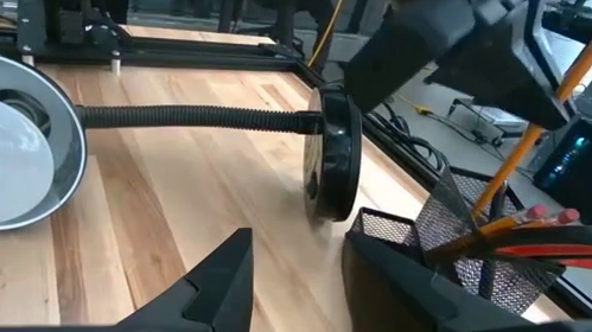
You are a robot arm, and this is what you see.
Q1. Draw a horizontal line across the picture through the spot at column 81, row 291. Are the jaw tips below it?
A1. no

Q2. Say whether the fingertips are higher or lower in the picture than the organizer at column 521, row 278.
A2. higher

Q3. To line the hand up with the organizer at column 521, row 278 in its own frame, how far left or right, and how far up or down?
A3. 15.4 centimeters to the right / 9.2 centimeters down

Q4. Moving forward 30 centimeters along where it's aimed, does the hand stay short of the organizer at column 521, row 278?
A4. no

